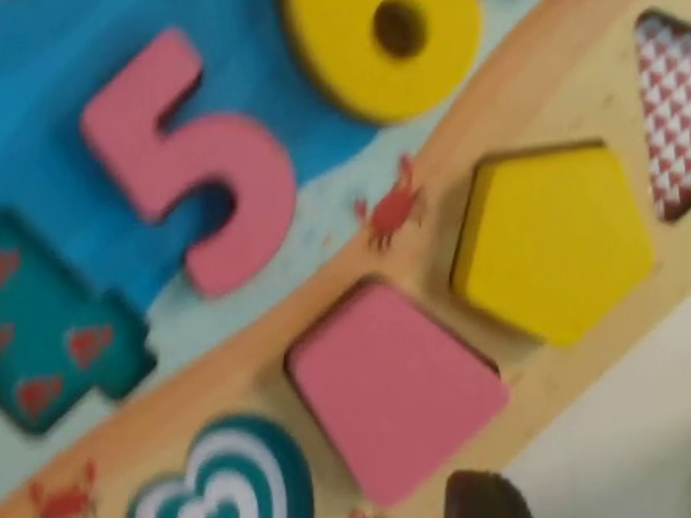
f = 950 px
- Was the camera aimed too far right to have the yellow pentagon centred?
- no
- Stitching this image onto the left end of a panorama, would the yellow pentagon sit nearer the stitch line than the far edge?
- yes
